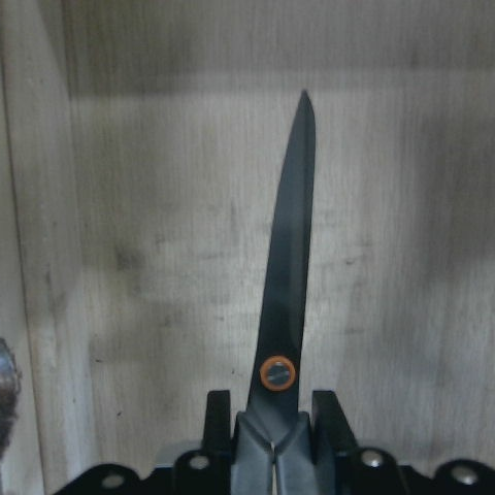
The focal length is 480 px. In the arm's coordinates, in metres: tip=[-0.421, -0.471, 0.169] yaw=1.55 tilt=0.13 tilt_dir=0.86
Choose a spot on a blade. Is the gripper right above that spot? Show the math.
Blade: pixel (270, 409)
Spot straight below the gripper: (270, 420)
Gap right in the image ≈ -0.003 m
Gap up in the image ≈ 0.014 m
Image right, in the arm's axes = (cos(yaw), sin(yaw)) = (cos(1.55), sin(1.55)) = (0.021, 1.000)
Image up, in the arm's axes = (-sin(yaw), cos(yaw)) = (-1.000, 0.021)
Move = gap right · image right + gap up · image up = -0.003 · (0.021, 1.000) + 0.014 · (-1.000, 0.021) = (-0.014, -0.003) m
Goal = tip + move = (-0.421, -0.471) + (-0.014, -0.003) = (-0.435, -0.474) m
Length of the move = √((-0.014)² + (-0.003)²) = 0.014 m
Lined up (within 0.02 m)? 0.014 < 0.02, so yes
